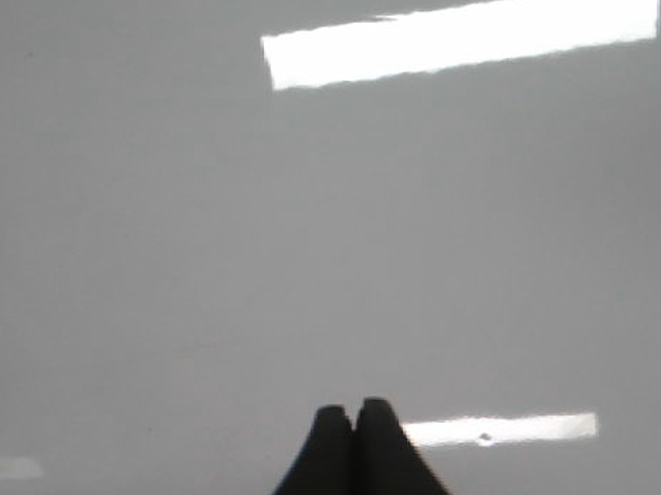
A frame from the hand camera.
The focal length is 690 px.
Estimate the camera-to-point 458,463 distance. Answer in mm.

255 mm

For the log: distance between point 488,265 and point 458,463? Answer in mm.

75 mm

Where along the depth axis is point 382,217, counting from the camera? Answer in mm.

278 mm

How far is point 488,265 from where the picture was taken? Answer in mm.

267 mm

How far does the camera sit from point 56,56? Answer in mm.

312 mm

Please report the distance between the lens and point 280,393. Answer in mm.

270 mm

